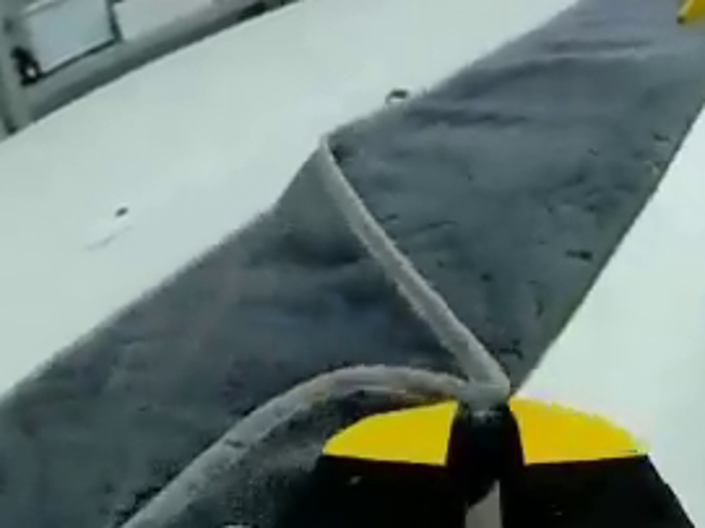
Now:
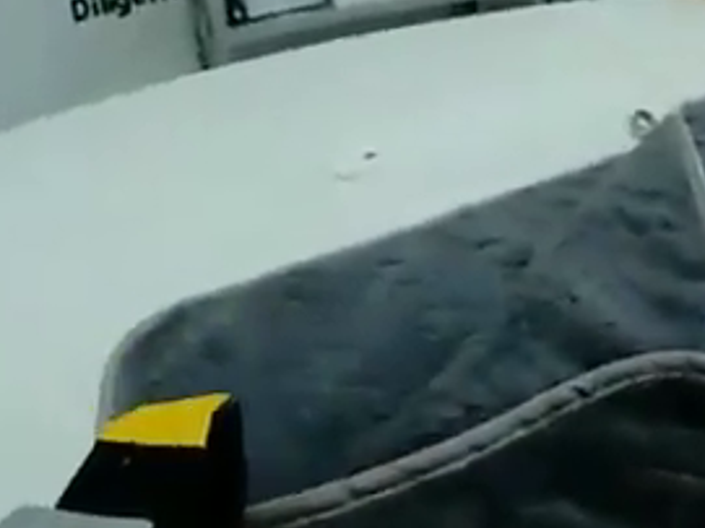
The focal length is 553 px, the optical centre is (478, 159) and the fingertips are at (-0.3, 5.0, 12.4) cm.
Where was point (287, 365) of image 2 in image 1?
[44, 481]
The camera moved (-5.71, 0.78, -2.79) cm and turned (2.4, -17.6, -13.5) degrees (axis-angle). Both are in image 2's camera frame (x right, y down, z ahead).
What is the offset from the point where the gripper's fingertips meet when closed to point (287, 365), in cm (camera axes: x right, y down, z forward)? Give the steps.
Match in image 1: (44, 481)
Lens distortion: too large to triangulate
Depth ≈ 18.5 cm
Right of the camera ≈ -7.0 cm
Down from the camera ≈ 7.6 cm
From the fingertips = (right, down, depth) - fingertips = (-7.0, 7.6, 18.5) - (-0.3, 5.0, 12.4) = (-6.7, 2.6, 6.1) cm
Would the fingertips close on that exact spot? no
